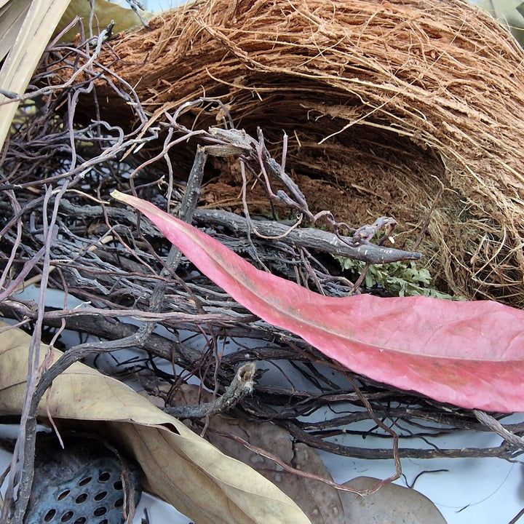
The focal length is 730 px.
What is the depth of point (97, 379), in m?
0.214
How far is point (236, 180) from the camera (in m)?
0.263
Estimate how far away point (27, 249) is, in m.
0.235
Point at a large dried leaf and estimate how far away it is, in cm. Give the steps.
Position in the image: (311, 463)
Endpoints: (169, 402), (445, 522)
Size in the image = √((445 - 169)² + (522 - 402)²) = 301 px
Actual size ≈ 9.5 cm
Distance from the camera = focal length · actual size / size in the image = 730 · 9.5 / 301 = 23.0 cm
